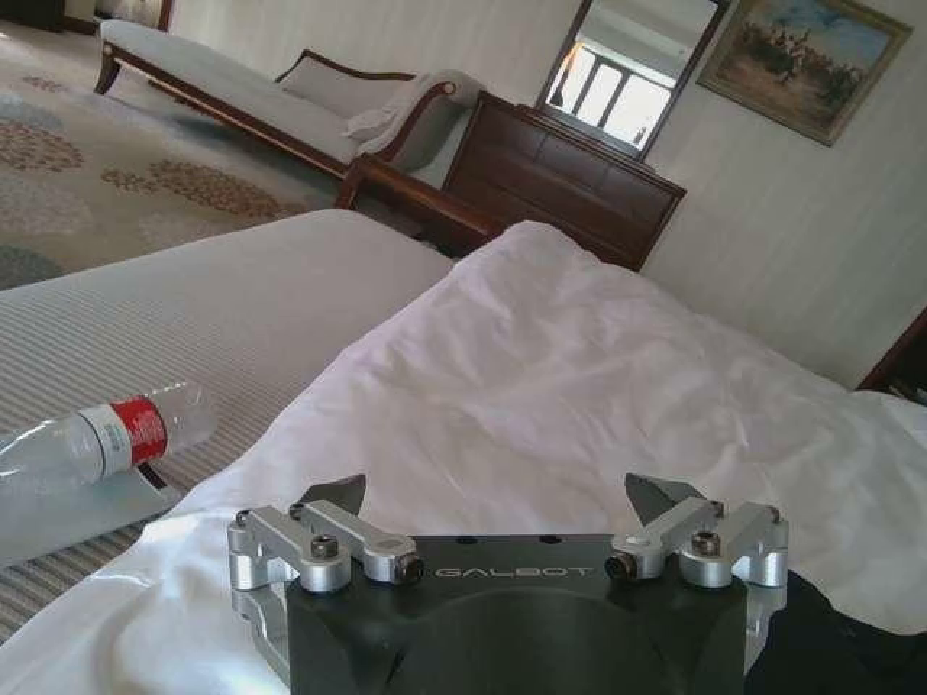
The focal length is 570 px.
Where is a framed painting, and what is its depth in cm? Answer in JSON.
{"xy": [800, 61], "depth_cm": 288.2}
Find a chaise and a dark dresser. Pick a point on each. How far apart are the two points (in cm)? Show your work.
Chaise: pixel (326, 112), depth ≈ 318.3 cm
Dark dresser: pixel (523, 165), depth ≈ 290.8 cm
Offset across the image ≈ 114.2 cm
Depth offset = 318.3 - 290.8 = 27.5 cm
Straight-line distance = sqrt(offset across the image^2 + depth offset^2) = sqrt(114.2^2 + 27.5^2) = 117.5 cm
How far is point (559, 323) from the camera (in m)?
0.89
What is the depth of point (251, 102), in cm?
277.1
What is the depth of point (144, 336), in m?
0.73
